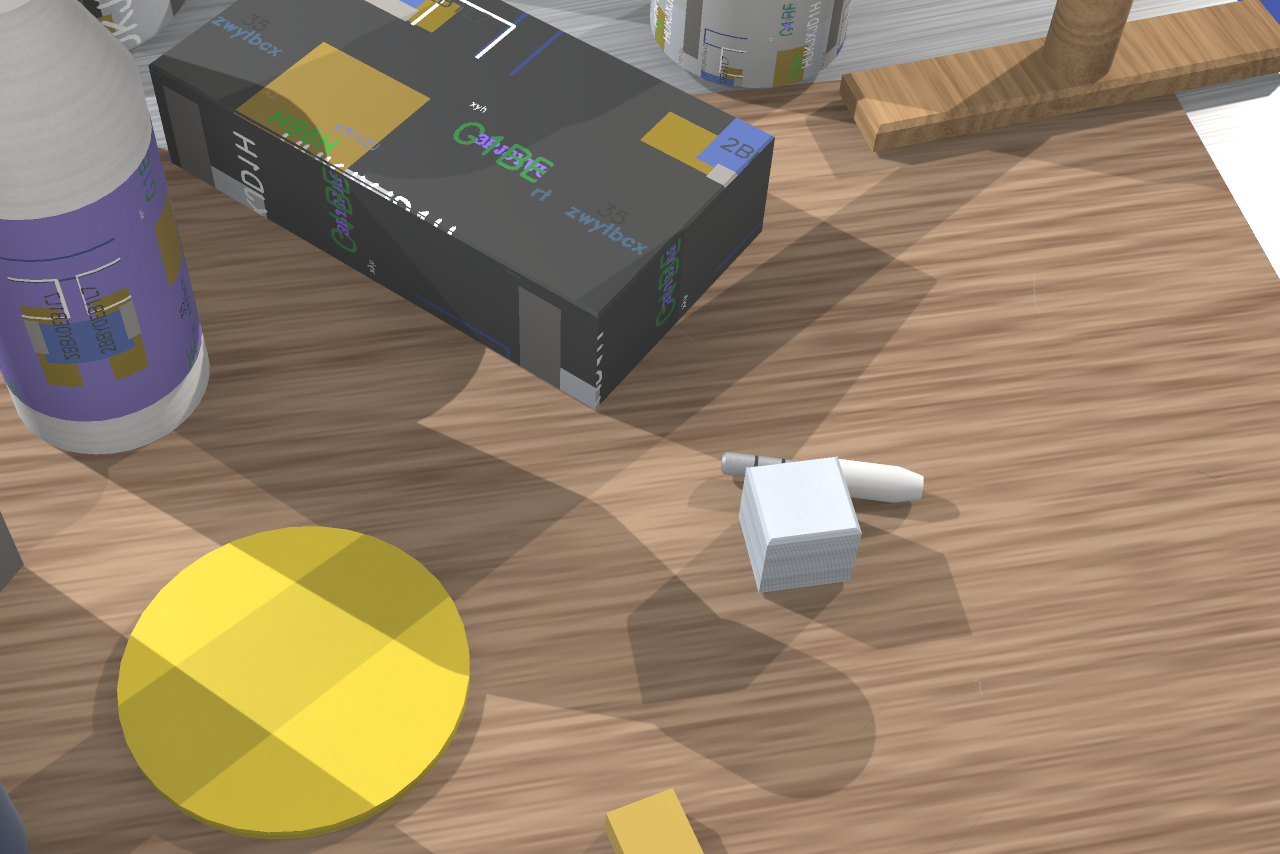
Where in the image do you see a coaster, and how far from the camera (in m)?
(294, 682), 0.433 m

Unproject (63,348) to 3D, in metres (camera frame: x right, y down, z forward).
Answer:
(-0.149, -0.020, 0.442)

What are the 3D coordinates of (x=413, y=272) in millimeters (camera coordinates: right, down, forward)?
(-67, -46, 505)

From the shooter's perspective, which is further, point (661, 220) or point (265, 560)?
point (661, 220)

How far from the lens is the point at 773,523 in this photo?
0.443m

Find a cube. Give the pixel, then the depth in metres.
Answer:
(799,524), 0.443 metres

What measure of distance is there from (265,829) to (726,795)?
11.2cm

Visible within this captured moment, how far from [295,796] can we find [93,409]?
4.89 inches

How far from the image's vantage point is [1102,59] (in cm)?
56.9

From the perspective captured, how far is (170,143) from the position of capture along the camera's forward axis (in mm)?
541

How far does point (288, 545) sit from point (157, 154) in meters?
0.107

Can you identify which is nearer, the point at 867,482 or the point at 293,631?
the point at 293,631

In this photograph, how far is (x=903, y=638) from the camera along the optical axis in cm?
45.3

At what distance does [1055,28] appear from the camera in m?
0.568

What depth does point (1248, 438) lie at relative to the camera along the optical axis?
1.639 feet

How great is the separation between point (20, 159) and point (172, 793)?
0.154 m

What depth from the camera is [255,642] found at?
1.442ft

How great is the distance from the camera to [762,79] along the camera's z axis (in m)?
0.572
